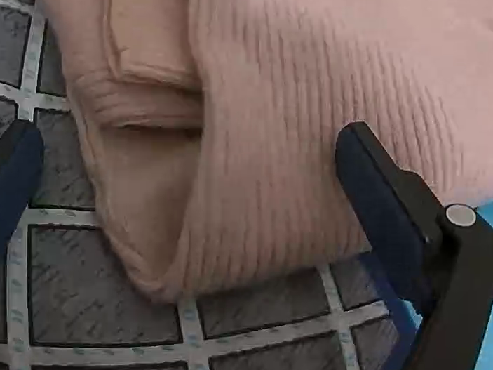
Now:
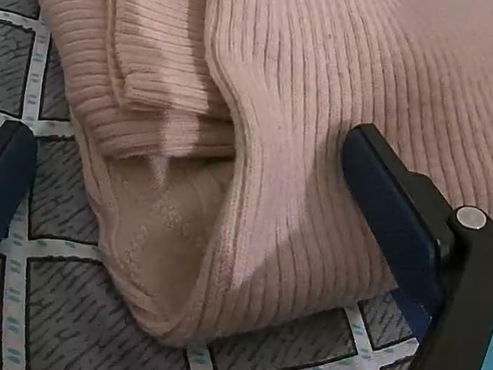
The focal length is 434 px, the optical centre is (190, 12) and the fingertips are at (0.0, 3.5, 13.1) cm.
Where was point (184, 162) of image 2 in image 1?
[172, 132]
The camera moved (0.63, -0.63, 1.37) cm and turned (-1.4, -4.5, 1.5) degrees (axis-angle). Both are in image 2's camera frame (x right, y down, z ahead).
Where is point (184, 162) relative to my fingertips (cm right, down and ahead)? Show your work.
In image 1: (172, 132)
Lens distortion: too large to triangulate
Estimated depth ≈ 10.1 cm
Right of the camera ≈ -0.1 cm
Down from the camera ≈ 3.7 cm
From the fingertips = (right, down, depth) − fingertips = (-0.1, 3.7, 10.1) − (0.0, 3.5, 13.1) = (-0.1, 0.2, -3.0) cm
Between the fingers? maybe
